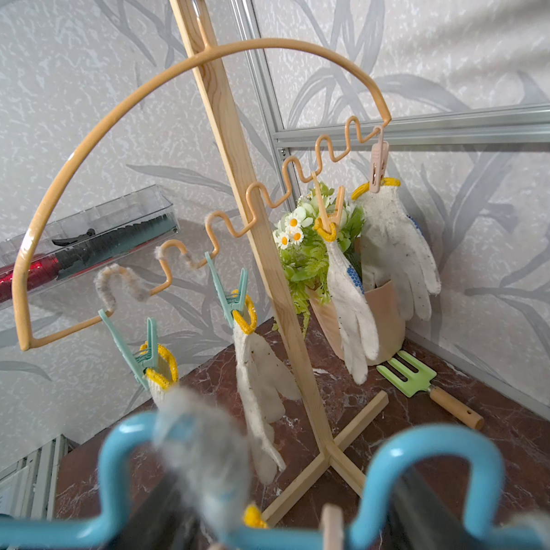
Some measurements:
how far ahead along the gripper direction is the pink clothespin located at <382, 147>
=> Roughly 34.5 cm
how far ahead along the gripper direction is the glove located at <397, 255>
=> Roughly 35.2 cm
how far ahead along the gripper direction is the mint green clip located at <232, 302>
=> Roughly 19.4 cm
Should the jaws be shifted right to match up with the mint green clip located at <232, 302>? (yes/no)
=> No
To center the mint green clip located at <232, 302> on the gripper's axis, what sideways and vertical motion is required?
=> Left 5.6 cm and down 6.6 cm
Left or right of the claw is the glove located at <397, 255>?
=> Right
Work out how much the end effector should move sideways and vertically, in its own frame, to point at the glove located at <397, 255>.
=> Right 15.5 cm and down 8.6 cm
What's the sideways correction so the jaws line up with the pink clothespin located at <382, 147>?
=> Right 11.3 cm
